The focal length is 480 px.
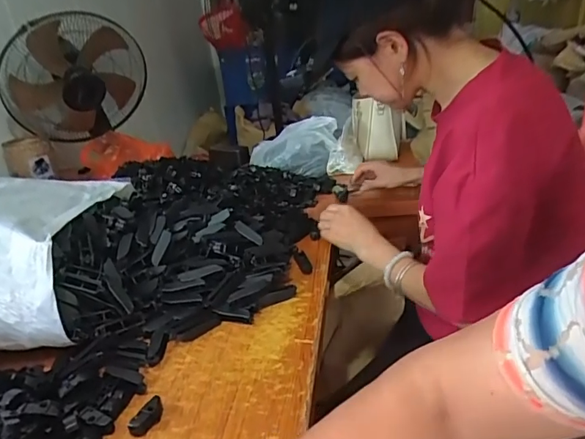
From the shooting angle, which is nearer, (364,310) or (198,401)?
(198,401)

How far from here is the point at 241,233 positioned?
2.659 feet

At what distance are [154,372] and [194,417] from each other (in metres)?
0.105

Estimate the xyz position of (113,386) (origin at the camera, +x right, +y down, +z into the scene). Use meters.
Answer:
(-0.215, 0.200, 0.571)

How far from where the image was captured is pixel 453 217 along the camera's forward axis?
56.3 cm

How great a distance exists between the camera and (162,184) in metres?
1.149

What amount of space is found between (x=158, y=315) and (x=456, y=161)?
46.7cm

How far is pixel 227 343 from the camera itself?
2.110 ft

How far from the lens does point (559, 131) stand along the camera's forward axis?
57.3cm

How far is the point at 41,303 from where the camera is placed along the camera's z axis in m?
0.608

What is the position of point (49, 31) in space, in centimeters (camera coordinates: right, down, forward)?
(-68.3, -52.7, 133.4)

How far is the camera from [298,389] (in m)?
0.552

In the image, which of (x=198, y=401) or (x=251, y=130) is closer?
(x=198, y=401)

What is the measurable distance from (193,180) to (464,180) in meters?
0.769

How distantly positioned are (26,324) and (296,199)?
600mm

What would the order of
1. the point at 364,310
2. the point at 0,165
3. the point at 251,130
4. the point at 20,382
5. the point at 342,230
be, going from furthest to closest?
the point at 251,130 → the point at 0,165 → the point at 364,310 → the point at 342,230 → the point at 20,382

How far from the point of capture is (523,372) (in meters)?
0.273

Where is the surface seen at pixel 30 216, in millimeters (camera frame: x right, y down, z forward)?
(-382, -5, 694)

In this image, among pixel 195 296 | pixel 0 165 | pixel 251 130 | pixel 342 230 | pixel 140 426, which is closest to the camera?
pixel 140 426

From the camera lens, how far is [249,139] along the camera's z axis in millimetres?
2748

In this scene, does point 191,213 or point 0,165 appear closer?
point 191,213

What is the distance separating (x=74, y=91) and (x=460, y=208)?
1.304 metres

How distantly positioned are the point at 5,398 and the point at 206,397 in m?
0.218
